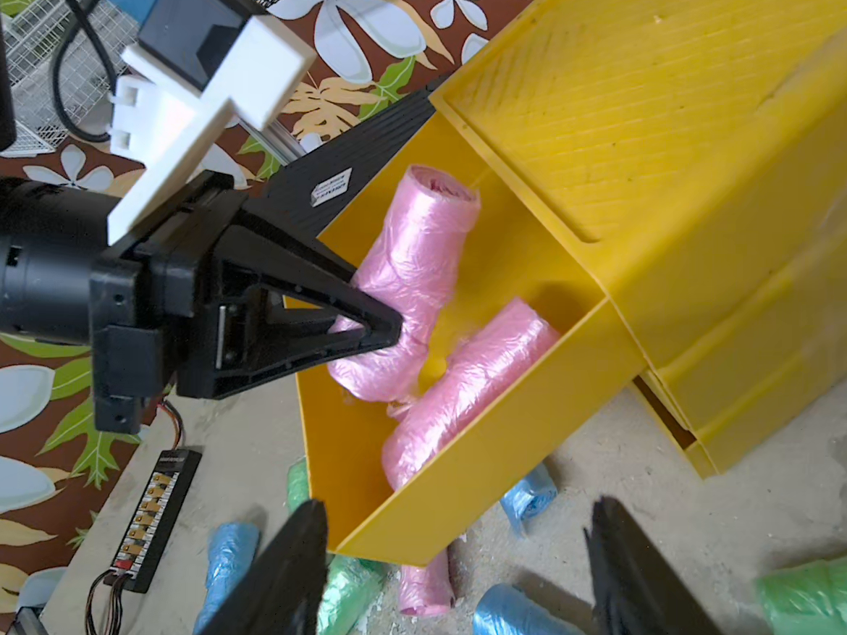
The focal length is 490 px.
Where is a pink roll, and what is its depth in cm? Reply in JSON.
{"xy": [407, 272], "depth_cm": 21.1}
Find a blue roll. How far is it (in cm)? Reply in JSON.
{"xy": [233, 544], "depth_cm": 46.0}
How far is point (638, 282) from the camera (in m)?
0.17
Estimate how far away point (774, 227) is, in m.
0.18
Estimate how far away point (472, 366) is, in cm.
22.5
